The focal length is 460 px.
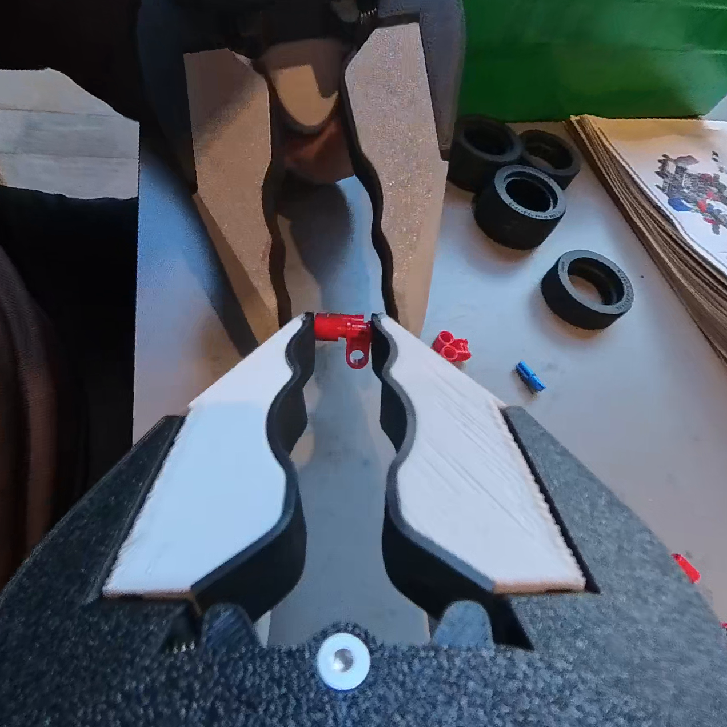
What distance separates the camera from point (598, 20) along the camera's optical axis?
0.263m

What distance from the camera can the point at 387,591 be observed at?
159mm

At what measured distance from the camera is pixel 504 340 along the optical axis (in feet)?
0.740

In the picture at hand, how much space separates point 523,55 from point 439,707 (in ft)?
1.040

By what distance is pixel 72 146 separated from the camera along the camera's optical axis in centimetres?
110.7

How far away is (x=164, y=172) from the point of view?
0.229 metres

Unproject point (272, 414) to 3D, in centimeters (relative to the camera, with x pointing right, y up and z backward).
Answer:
(-1.9, -1.1, -9.3)

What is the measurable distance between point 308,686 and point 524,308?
21.8cm

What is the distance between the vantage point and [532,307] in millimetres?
240

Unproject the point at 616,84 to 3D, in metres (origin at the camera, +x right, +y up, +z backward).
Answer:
(0.169, 0.186, -0.317)

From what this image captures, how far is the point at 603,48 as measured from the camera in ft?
0.928

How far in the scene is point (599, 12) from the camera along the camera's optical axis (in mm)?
259

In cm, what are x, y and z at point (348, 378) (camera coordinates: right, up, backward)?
(-0.7, -0.7, -19.6)

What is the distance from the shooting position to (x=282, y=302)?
0.472ft
